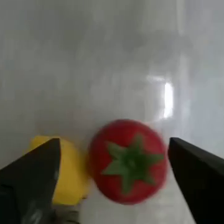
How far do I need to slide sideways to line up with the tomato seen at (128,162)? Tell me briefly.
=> For the tomato seen at (128,162): 1.2 centimeters right.
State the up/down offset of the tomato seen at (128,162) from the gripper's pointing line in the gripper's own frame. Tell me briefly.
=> Around 2.5 centimeters down, I think.
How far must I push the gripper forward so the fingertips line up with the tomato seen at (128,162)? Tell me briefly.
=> 2.4 centimeters ahead.
